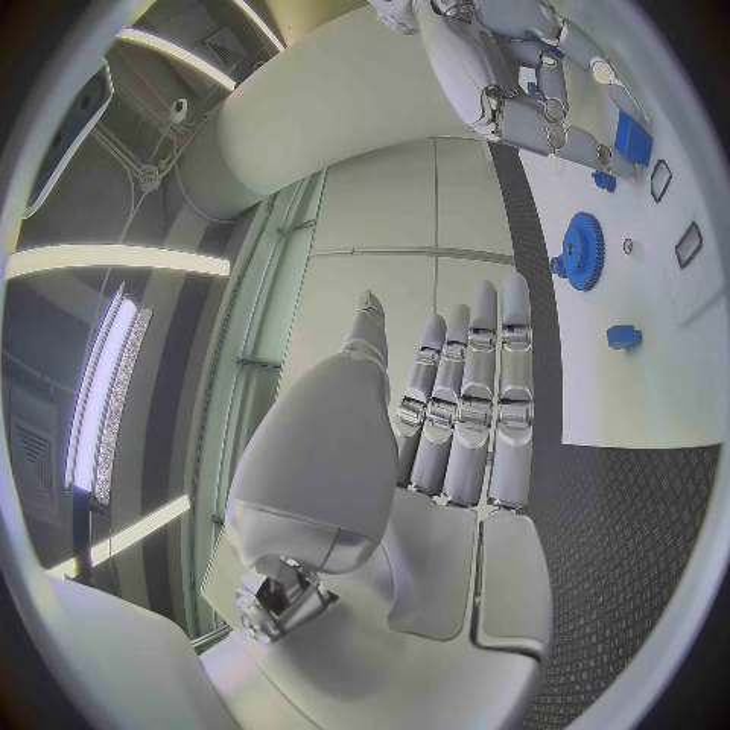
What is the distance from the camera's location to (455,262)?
918 millimetres

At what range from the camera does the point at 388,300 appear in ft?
3.313

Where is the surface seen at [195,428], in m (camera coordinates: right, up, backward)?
(-1.240, -0.345, -1.161)

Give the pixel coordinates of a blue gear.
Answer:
[583, 251]

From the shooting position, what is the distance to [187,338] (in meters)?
1.269

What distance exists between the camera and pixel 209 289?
1308 millimetres

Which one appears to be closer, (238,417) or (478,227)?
(478,227)

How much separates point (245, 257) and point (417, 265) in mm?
1259

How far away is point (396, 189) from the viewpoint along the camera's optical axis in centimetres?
107.2

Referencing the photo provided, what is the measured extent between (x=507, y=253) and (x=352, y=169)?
112.9 cm

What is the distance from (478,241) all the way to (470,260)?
107mm

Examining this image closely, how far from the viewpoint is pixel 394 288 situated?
3.304 ft

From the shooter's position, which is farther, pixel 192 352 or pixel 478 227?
pixel 192 352

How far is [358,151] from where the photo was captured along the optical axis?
3.517 ft

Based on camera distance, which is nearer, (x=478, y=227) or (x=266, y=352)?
(x=478, y=227)

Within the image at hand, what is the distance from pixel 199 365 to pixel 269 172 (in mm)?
1222

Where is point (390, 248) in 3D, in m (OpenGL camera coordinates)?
(0.122, 0.519, -1.039)

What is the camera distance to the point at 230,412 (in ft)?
4.588
